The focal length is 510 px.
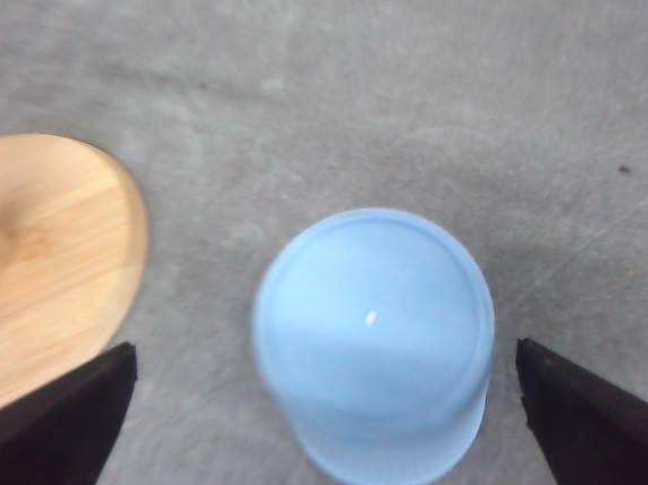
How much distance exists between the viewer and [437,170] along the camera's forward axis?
25.6cm

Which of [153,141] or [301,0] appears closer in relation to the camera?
[153,141]

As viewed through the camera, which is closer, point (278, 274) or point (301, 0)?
point (278, 274)

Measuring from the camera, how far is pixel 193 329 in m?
0.239

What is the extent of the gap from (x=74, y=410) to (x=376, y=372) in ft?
0.200

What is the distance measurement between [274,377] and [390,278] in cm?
3.6

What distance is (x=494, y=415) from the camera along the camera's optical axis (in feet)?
0.686

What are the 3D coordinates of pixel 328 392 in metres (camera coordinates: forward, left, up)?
(0.116, -0.001, -0.034)

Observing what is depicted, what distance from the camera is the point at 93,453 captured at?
3.68 inches

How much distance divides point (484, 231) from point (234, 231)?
0.121 meters

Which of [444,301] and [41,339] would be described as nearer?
[444,301]

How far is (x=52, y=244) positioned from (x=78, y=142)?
2.38 inches

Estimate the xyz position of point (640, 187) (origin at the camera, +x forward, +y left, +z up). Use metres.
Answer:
(0.240, -0.148, 0.026)

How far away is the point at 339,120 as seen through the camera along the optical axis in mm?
275

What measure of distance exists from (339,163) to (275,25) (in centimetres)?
10.6

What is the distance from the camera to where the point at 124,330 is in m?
0.243

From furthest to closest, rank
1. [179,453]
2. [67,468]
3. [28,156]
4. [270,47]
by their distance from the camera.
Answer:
[270,47] → [28,156] → [179,453] → [67,468]

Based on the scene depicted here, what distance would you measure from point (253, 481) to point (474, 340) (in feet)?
0.447

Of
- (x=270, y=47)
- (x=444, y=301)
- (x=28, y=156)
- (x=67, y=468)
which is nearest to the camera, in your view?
(x=67, y=468)

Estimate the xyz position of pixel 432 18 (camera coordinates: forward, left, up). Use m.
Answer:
(0.295, -0.063, 0.129)

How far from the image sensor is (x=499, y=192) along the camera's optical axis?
247mm

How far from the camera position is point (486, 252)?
0.237m

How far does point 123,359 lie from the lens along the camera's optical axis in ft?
0.369
